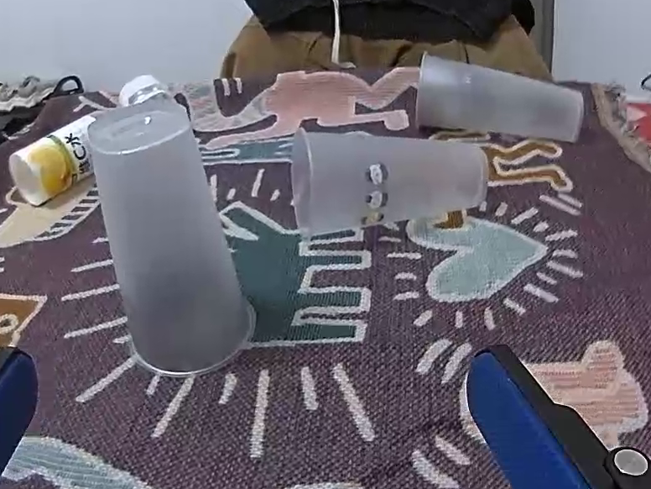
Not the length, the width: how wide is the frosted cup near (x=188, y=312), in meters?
0.064 m
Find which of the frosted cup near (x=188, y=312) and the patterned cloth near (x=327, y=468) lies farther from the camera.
the frosted cup
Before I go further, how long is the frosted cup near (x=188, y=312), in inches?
6.5 in
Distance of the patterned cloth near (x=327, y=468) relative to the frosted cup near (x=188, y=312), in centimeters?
11.9 cm
